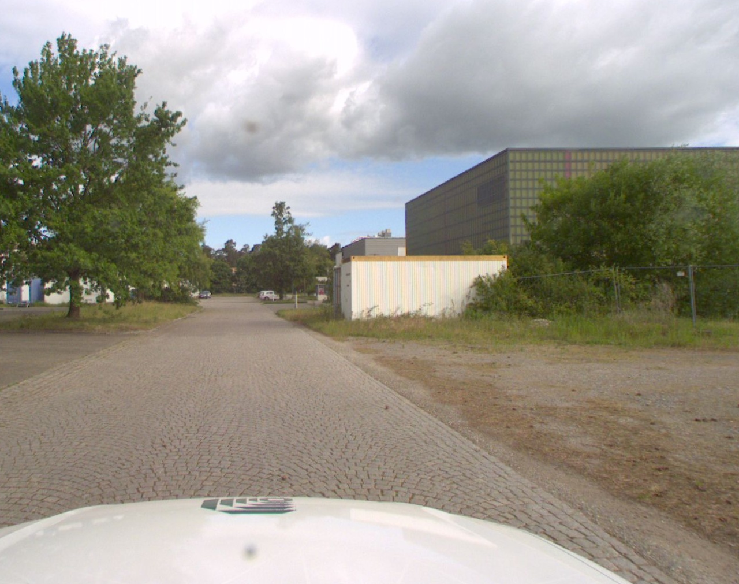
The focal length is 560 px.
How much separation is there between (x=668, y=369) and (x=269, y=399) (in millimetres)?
7713

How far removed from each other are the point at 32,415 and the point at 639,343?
14440 mm

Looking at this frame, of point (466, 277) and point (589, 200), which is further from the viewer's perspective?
point (589, 200)

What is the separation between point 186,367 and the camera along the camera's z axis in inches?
432

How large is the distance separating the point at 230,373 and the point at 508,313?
1368 cm

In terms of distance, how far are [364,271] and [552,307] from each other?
6777 millimetres

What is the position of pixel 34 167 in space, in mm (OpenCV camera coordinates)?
(-14664, -5399, 21875)

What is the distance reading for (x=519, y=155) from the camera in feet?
128

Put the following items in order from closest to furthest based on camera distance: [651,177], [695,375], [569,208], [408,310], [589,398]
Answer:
[589,398] → [695,375] → [408,310] → [651,177] → [569,208]

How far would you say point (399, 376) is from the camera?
1035 cm

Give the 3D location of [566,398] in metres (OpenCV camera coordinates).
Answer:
(2.53, 1.44, 8.52)

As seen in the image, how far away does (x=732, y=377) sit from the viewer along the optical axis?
10.8m

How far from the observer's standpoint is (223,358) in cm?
1250

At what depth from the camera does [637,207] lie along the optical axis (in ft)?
77.7

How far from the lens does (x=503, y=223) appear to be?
39.9 metres

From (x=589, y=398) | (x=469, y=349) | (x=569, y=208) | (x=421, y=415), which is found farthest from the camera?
(x=569, y=208)

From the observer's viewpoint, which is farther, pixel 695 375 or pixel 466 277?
pixel 466 277

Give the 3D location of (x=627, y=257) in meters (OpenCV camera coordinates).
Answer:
(9.27, -1.30, 24.01)

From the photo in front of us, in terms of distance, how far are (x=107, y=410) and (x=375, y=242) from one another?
74.7 metres

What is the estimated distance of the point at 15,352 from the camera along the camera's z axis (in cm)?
1296

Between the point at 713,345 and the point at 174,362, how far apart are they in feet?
42.6

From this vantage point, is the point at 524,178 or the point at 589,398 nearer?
the point at 589,398

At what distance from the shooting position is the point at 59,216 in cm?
1859
